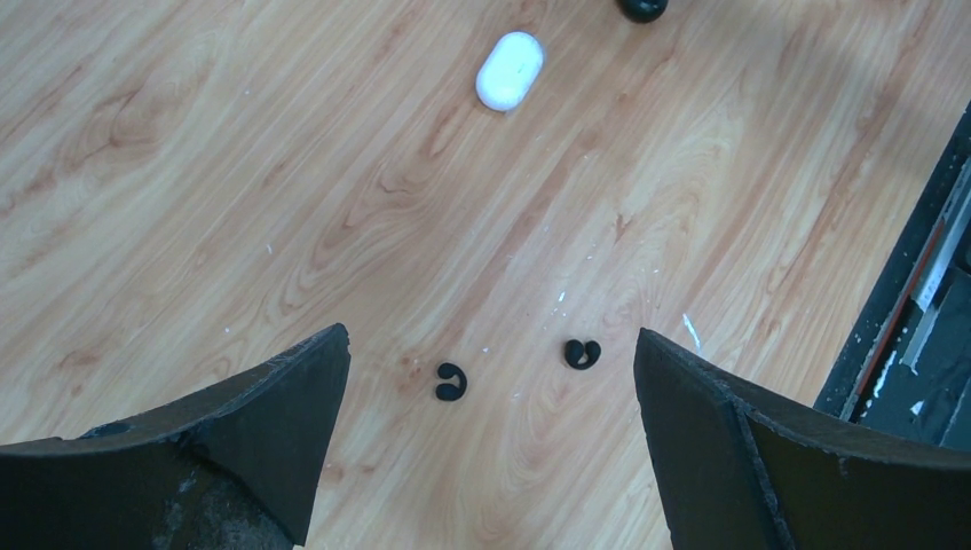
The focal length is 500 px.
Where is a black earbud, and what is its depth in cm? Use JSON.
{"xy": [450, 392], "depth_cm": 35.1}
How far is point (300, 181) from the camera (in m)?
0.372
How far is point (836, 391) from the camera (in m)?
0.391
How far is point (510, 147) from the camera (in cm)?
39.4
